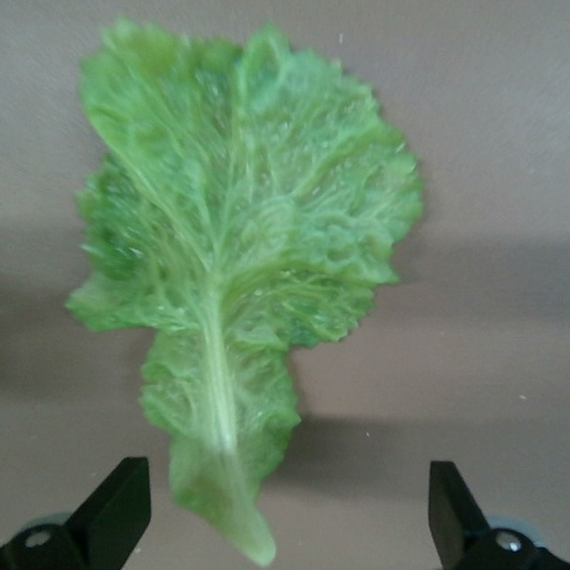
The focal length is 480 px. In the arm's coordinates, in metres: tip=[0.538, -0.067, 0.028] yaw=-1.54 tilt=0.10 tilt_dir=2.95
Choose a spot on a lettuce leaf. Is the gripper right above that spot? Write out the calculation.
Lettuce leaf: at (252, 198)
Going straight down, the gripper lands at: (299, 429)
Error right in the picture ≈ -0.011 m
Error up in the picture ≈ 0.092 m
Picture right, in the arm's axes = (cos(yaw), sin(yaw)) = (cos(-1.54), sin(-1.54)) = (0.031, -1.000)
Picture up, in the arm's axes = (-sin(yaw), cos(yaw)) = (1.000, 0.031)
Move = error right * picture right + error up * picture up = -0.011 * (0.031, -1.000) + 0.092 * (1.000, 0.031) = (0.092, 0.014) m
Target = tip + move = (0.538, -0.067) + (0.092, 0.014) = (0.630, -0.053) m
Distance to move = sqrt(0.092^2 + 0.014^2) = 0.093 m
Lined up (within 0.02 m)? 0.093 >= 0.02, so no
